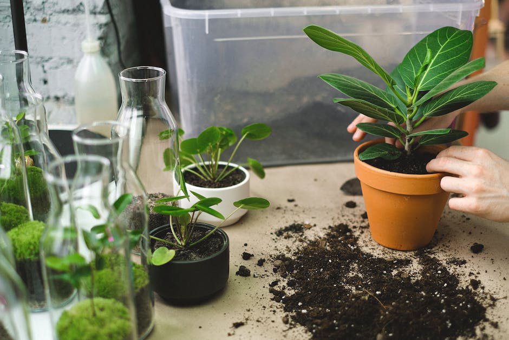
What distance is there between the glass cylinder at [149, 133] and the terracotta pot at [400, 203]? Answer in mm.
About 385 mm.

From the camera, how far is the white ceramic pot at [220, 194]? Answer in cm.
It's about 121 cm away.

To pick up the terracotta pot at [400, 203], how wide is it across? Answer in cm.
Close to 13 cm.

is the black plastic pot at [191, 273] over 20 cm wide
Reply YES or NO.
NO

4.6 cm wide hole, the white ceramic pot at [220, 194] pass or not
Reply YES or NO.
NO

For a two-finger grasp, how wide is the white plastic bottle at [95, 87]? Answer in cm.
Approximately 8 cm.

